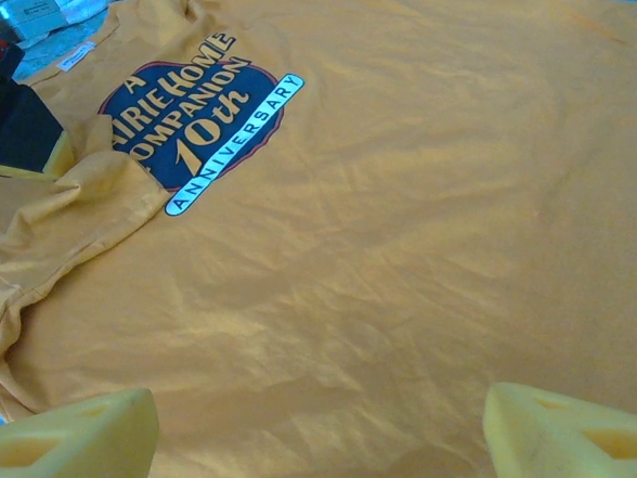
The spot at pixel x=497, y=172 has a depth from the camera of 11.0 inches.
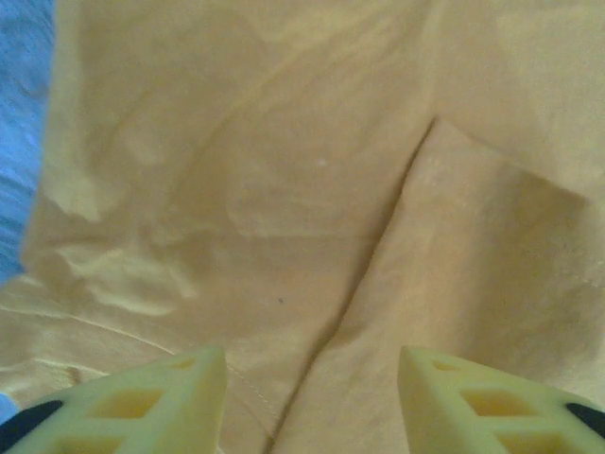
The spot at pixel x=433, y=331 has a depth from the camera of 5.5 inches.
